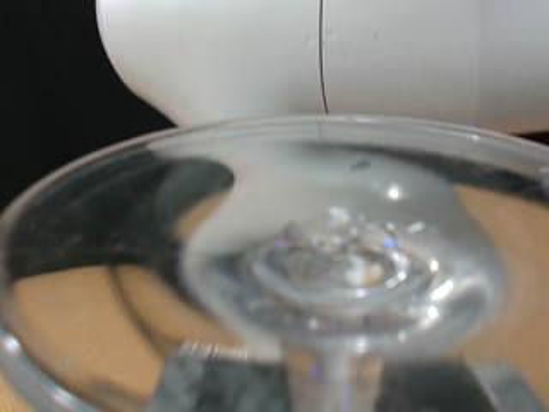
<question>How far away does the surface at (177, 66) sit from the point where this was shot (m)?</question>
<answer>0.238m</answer>
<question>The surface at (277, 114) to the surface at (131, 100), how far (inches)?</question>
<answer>13.0in</answer>
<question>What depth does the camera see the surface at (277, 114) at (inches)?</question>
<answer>9.5in</answer>
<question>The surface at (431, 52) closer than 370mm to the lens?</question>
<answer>yes</answer>
